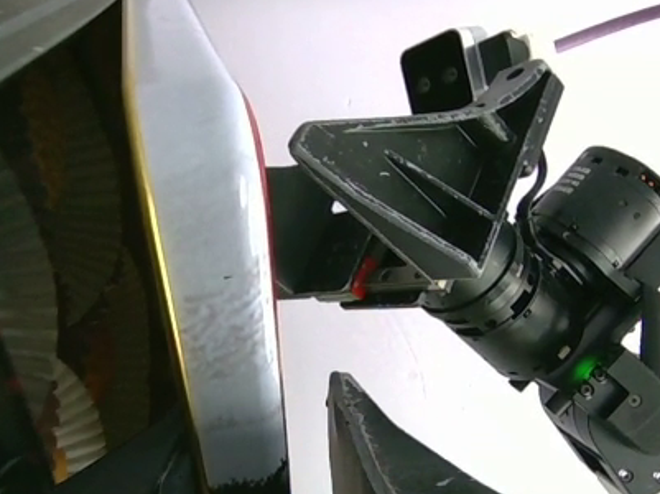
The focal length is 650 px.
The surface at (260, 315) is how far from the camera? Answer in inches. 3.5 inches.
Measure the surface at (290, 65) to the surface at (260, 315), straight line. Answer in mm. 605 millimeters.
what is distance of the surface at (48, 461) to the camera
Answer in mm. 94 millimeters.
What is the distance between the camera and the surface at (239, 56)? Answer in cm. 65.9 centimeters.
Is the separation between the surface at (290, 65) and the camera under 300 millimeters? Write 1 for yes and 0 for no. 0
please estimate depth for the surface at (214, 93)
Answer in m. 0.083 meters.
